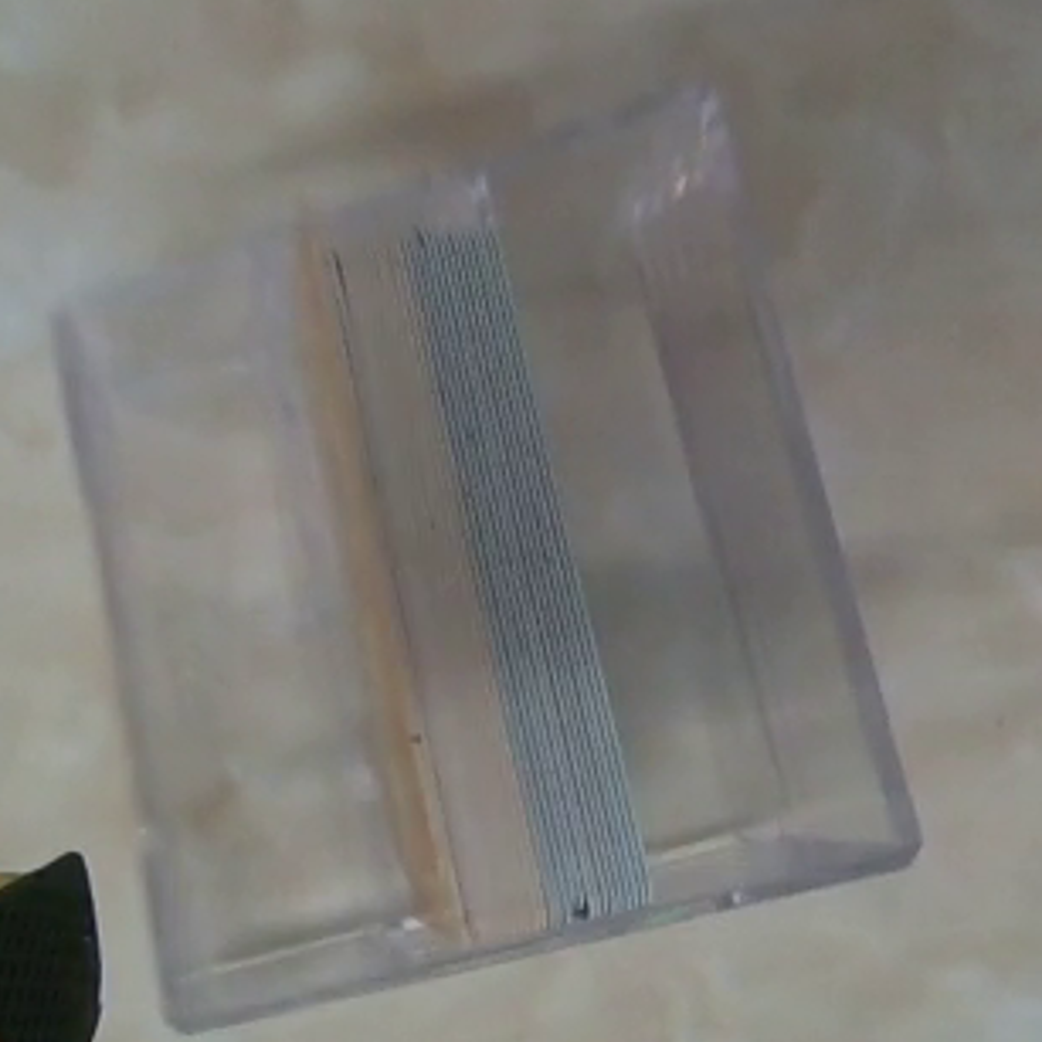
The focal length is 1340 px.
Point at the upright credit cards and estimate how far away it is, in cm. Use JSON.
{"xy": [514, 592], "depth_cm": 16.5}
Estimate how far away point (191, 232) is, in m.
0.243
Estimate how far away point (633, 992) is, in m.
0.215
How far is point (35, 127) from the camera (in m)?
0.248
